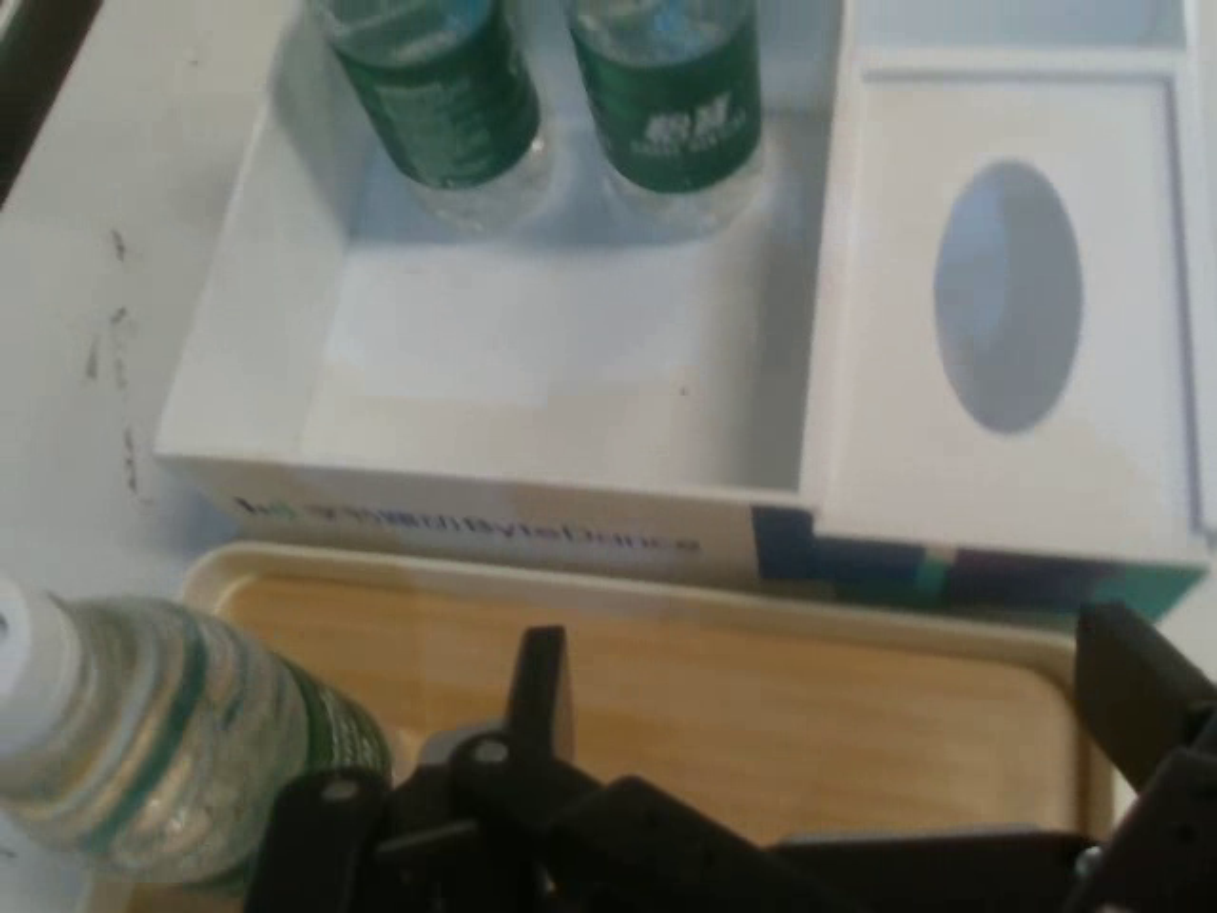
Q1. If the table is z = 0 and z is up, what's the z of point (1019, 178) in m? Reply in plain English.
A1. Its height is 0.074 metres.

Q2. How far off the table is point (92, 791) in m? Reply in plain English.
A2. Its height is 0.156 metres.

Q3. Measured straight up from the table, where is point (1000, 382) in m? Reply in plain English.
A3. Its height is 0.073 metres.

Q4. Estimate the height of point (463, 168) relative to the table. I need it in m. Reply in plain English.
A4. It's 0.047 metres up.

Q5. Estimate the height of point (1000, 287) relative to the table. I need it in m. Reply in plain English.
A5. It's 0.073 metres up.

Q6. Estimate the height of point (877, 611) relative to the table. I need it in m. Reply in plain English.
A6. Its height is 0.018 metres.

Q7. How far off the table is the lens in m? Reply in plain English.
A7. The camera is at 0.370 metres.

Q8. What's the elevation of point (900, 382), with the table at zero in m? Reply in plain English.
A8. It's 0.075 metres up.

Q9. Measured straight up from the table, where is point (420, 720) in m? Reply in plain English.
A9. It's 0.000 metres up.

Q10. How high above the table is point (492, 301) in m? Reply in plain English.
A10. Its height is 0.000 metres.

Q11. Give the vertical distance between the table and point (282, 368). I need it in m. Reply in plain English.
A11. It's 0.027 metres up.

